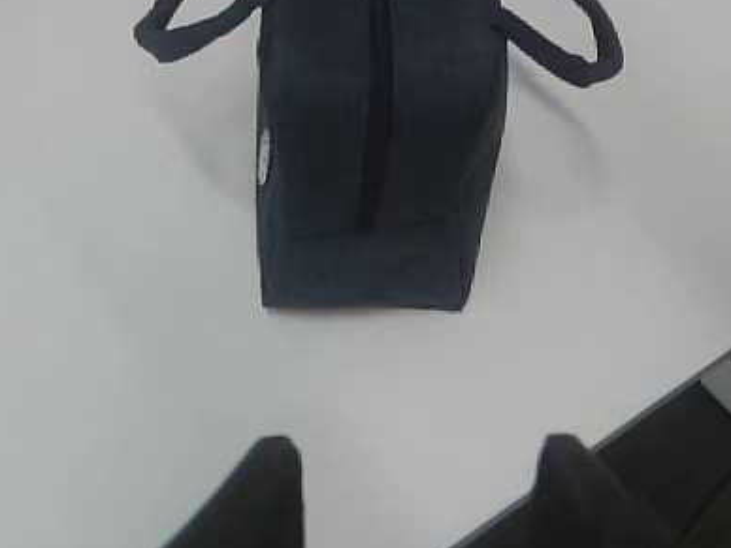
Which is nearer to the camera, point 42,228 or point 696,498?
point 42,228

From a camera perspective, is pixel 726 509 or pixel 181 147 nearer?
pixel 181 147

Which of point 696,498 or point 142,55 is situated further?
point 696,498

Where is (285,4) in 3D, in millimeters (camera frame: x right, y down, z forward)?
(-36, -121, 415)

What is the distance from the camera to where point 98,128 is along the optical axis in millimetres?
607

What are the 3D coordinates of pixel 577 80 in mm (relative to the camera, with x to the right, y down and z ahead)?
(105, -96, 454)

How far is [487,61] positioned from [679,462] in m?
1.01

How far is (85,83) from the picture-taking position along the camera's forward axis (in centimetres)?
62.9

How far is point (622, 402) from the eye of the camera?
0.51 metres

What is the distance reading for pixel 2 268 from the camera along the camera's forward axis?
21.61 inches

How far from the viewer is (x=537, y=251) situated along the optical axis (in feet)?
1.84

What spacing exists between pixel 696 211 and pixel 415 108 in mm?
262

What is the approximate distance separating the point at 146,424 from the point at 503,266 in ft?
0.73

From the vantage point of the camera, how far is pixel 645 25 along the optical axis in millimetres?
665

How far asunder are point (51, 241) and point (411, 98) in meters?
0.27

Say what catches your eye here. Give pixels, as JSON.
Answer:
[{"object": "small white logo", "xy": [262, 157]}]

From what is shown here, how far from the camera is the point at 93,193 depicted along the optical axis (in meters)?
0.58

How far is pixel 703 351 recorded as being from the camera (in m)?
0.53
